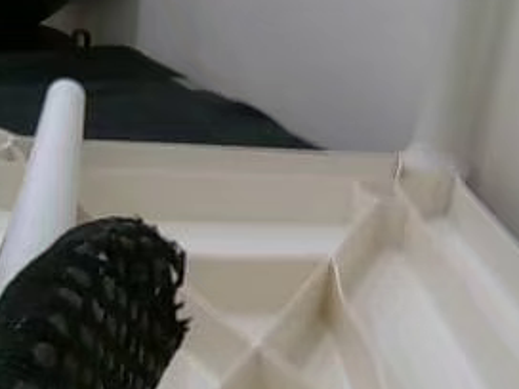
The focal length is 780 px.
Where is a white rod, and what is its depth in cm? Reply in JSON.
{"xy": [44, 212], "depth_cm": 37.0}
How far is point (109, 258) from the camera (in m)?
0.09
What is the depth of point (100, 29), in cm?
99.3
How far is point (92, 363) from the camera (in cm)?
7.5
